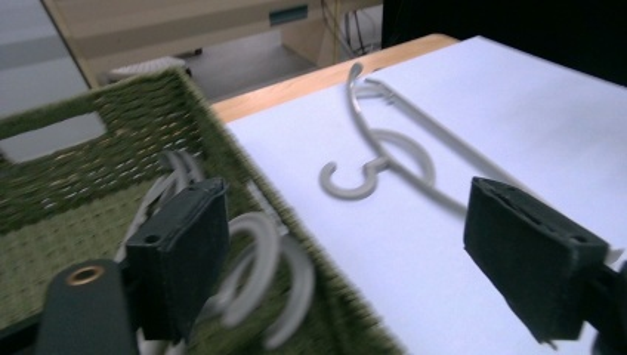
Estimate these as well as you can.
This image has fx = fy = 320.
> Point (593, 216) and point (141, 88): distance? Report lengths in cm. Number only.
47.3
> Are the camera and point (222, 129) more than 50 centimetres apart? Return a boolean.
False
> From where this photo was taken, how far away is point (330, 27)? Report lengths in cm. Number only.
169.9
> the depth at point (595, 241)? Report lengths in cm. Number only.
6.2
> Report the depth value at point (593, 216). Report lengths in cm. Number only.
32.6
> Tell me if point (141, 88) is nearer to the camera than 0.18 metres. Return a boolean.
False
